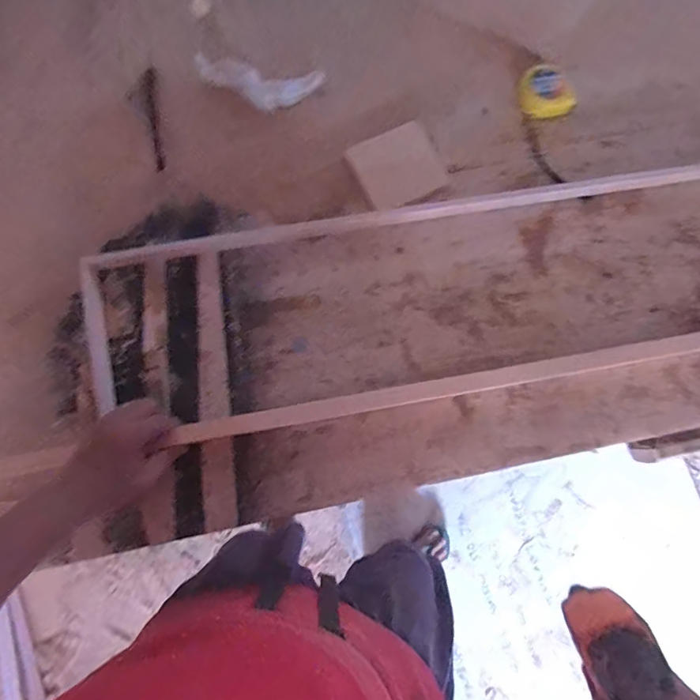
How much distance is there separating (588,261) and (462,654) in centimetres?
108.5

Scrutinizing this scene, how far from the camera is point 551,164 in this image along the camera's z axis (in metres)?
0.62

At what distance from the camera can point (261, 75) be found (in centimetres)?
61.3

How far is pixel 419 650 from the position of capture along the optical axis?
0.57 meters

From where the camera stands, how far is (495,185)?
0.62 m

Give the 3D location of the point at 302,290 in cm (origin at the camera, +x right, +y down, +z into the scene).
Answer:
(-6.2, -7.7, 59.5)

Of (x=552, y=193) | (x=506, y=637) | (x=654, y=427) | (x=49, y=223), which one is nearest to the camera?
(x=654, y=427)

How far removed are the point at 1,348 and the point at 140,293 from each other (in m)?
0.19

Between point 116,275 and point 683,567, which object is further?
point 683,567

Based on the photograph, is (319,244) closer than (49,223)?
Yes

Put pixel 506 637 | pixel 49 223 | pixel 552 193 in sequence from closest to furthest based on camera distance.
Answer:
pixel 552 193 → pixel 49 223 → pixel 506 637

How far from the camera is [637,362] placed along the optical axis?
0.57 m

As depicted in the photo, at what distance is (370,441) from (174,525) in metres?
0.25

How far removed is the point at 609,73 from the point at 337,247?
43.4cm

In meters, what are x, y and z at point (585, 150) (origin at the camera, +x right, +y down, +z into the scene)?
(0.325, -0.276, 0.636)

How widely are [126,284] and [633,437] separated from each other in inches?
25.85

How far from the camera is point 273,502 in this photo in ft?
1.79

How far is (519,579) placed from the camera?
1.23 metres

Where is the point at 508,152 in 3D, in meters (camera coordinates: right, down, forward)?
(0.215, -0.268, 0.626)

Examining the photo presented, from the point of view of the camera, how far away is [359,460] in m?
0.55

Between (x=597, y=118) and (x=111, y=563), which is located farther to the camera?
(x=111, y=563)

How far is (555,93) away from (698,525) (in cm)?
122.9

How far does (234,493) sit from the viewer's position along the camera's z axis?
1.786 ft
